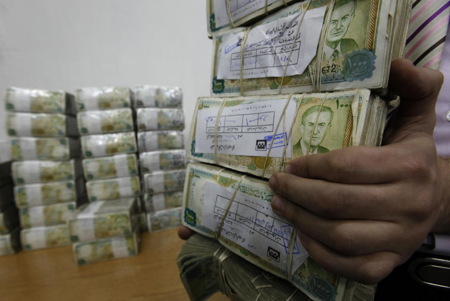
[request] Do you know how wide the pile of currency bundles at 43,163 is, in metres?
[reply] Approximately 0.160 metres
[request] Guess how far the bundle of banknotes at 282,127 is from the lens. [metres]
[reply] Approximately 0.189 metres
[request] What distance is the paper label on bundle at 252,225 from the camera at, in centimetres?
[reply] Approximately 20.4 centimetres
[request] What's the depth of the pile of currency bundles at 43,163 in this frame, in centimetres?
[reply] Approximately 52.9 centimetres
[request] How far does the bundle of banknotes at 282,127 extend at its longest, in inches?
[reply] Approximately 6.5 inches
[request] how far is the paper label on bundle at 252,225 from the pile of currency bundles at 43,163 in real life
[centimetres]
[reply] Approximately 55.1 centimetres
